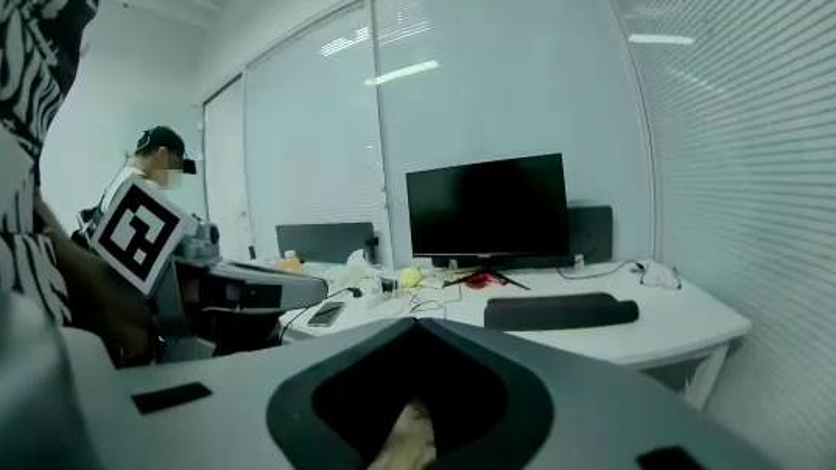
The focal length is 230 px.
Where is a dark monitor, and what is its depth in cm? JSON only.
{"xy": [488, 210], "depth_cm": 86.9}
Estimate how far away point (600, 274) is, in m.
0.752
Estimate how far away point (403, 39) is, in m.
1.128
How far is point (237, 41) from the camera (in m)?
1.732
